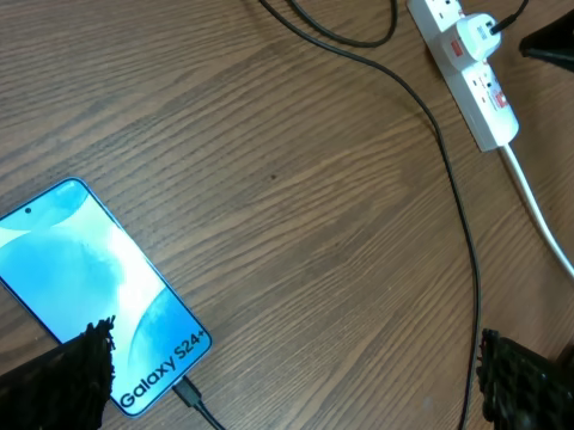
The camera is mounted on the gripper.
Question: Compute the left/right, up/down and forward/back components of the move to the socket at <472, 83>, in the hand frame. I need it in inches. A rough figure will do. Say it as you would aloud.
Answer: Right: eight inches, up: one inch, forward: sixteen inches

Question: To grab the phone at <57, 251>, do I steer left or right?
Answer: Left

Question: Along the gripper's forward direction, how far do the fingertips have left to the phone at <57, 251>? I need it in inches. A rough figure will do. Say it as you would aloud.
Answer: Six inches

